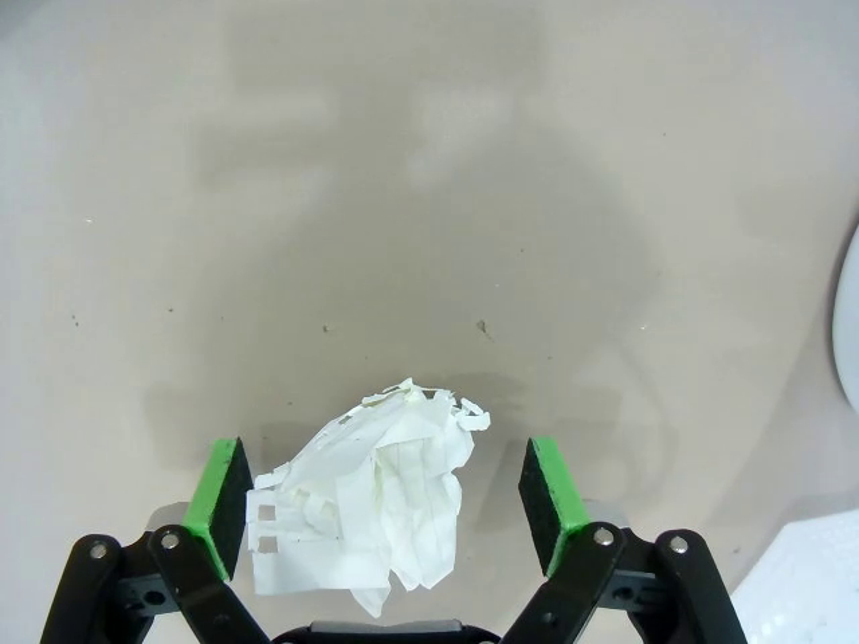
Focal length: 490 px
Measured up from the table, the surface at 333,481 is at 30 millimetres.
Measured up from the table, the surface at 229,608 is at 74 millimetres.
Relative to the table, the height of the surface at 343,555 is 34 millimetres.
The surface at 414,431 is 22 millimetres above the table.
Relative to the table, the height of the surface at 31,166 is 0 millimetres.
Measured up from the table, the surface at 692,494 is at 0 millimetres.
